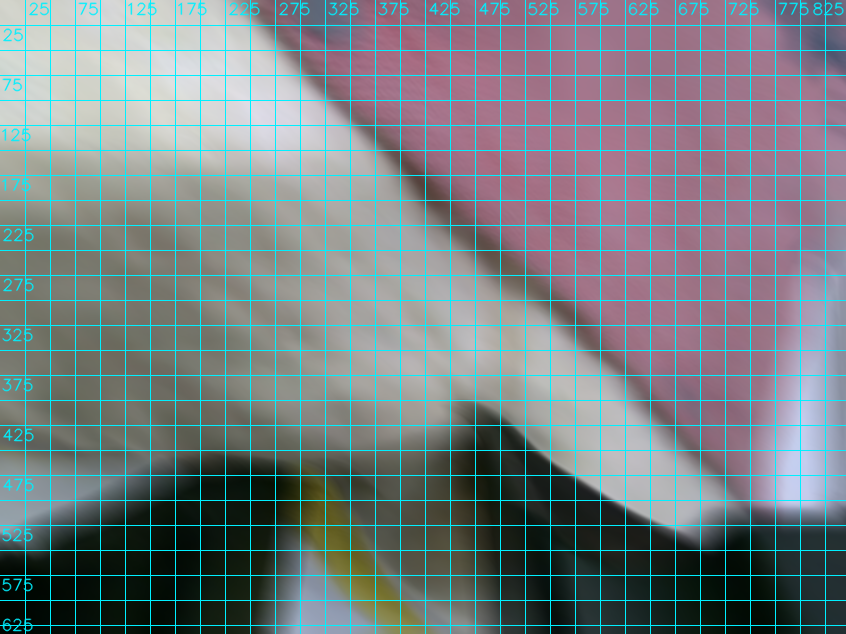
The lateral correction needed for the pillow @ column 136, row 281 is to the left.
